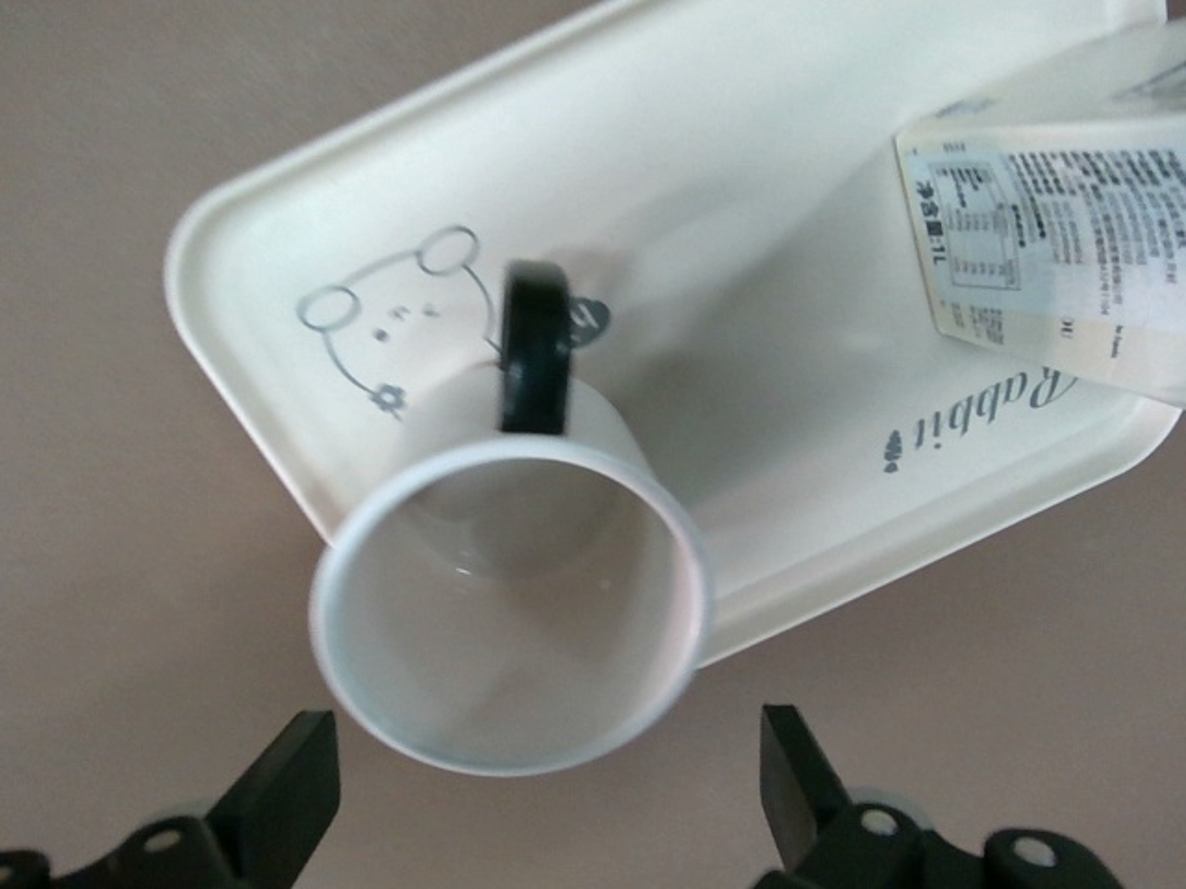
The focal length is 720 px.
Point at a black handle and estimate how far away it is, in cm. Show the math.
Position in the image: (538, 323)
Edge pixels: (503, 346), (569, 349)
Size in pixels = √((569 − 503)² + (349 − 346)²) = 66 px
True size ≈ 1.5 cm
Depth = focal length × true size / size in pixels = 720 × 1.5 / 66 = 16.4 cm
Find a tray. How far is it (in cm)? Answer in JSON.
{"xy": [690, 152], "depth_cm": 22.0}
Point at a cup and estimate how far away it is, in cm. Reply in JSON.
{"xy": [512, 602], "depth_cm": 25.0}
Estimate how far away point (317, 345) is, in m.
0.225
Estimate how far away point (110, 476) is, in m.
0.232
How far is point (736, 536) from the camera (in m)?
0.273
